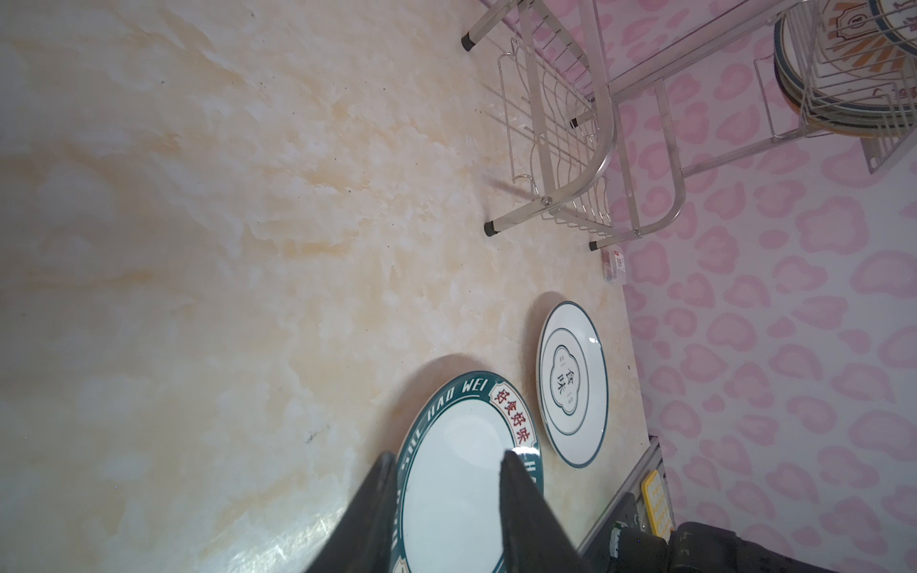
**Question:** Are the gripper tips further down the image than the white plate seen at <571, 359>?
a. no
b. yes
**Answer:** b.

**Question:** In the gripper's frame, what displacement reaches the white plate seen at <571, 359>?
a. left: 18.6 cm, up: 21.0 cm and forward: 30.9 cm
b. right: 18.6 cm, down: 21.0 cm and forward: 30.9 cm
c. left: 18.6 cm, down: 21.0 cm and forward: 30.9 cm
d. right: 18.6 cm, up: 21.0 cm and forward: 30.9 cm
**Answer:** b.

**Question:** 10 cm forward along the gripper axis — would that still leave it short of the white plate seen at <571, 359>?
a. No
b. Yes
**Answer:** b.

